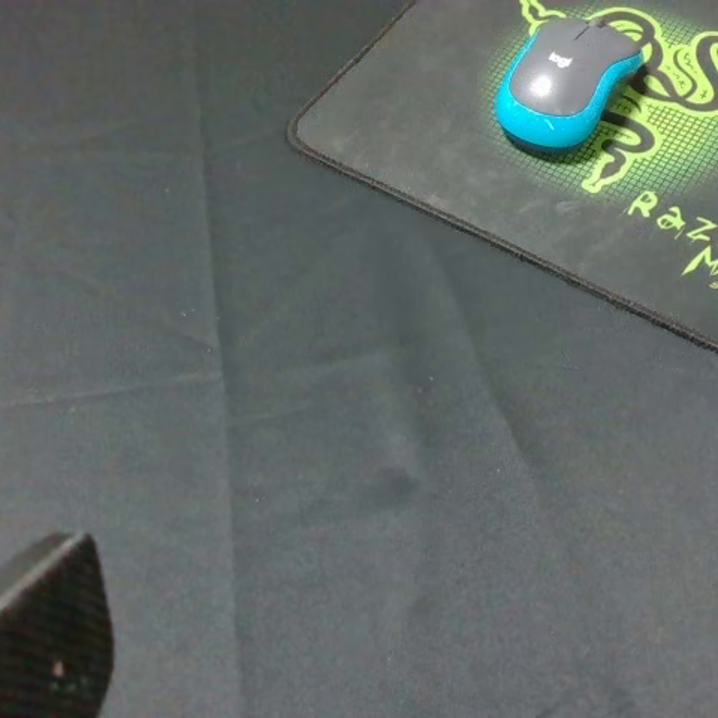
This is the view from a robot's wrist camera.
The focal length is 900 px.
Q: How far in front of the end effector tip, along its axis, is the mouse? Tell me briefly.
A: 0.359m from the fingertips.
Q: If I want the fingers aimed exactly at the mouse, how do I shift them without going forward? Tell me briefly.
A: Just 0.055m right and 0.028m up.
